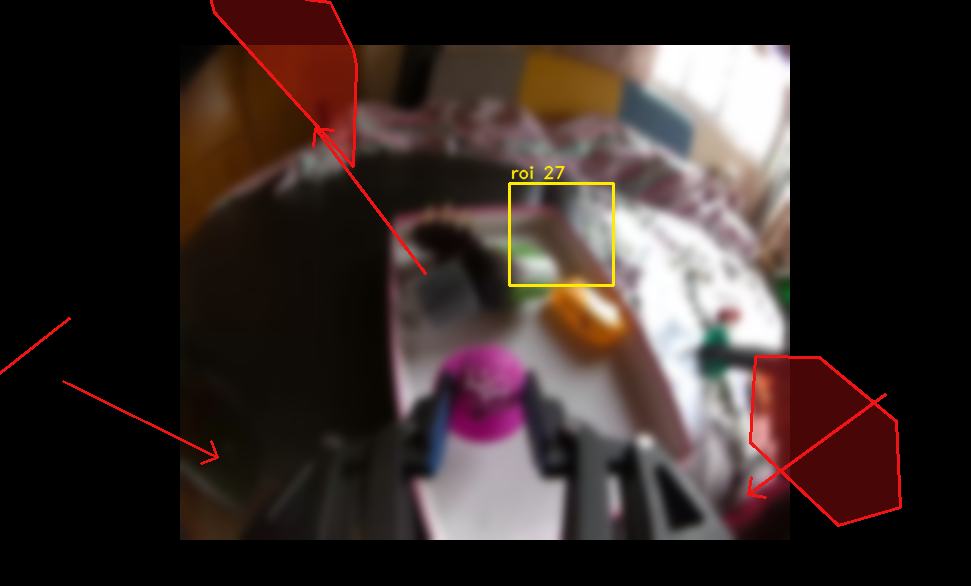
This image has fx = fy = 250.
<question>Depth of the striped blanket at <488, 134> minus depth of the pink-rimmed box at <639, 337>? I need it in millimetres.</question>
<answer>402 mm behind.</answer>
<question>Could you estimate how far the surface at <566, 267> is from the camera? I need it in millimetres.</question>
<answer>About 259 mm.</answer>
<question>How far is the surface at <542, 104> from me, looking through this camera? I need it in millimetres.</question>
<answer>I'd estimate 720 mm.</answer>
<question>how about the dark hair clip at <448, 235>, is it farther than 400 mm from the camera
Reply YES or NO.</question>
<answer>NO</answer>
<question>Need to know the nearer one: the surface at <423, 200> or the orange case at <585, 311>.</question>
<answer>The orange case at <585, 311>, I think.</answer>
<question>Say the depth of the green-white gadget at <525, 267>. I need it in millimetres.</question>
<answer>180 mm or so.</answer>
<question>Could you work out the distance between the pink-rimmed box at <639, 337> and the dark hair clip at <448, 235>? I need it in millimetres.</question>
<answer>Best guess: 182 mm.</answer>
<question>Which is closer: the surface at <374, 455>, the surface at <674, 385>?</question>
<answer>The surface at <374, 455> is nearer.</answer>
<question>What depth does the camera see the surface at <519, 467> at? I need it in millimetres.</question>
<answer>133 mm or so.</answer>
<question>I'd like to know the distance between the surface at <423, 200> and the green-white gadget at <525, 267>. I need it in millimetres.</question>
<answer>approx 229 mm</answer>
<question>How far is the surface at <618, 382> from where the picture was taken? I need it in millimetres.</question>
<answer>The camera is 177 mm from the surface at <618, 382>.</answer>
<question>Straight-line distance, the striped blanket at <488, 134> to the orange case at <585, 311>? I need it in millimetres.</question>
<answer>approx 597 mm</answer>
